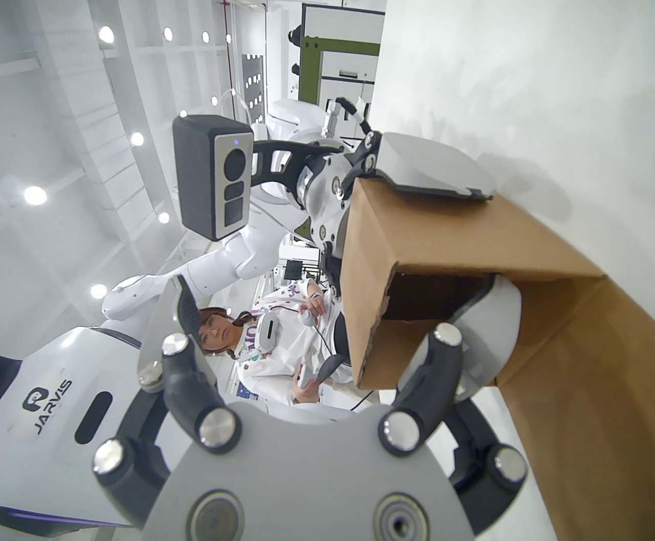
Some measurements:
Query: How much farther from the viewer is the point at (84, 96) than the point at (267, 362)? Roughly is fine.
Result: Looks like 245 centimetres.
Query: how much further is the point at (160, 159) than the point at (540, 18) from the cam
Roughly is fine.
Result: Around 461 centimetres, I think.
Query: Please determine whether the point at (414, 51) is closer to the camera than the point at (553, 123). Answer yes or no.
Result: no
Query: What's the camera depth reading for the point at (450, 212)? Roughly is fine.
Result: The point at (450, 212) sits about 11 centimetres away.
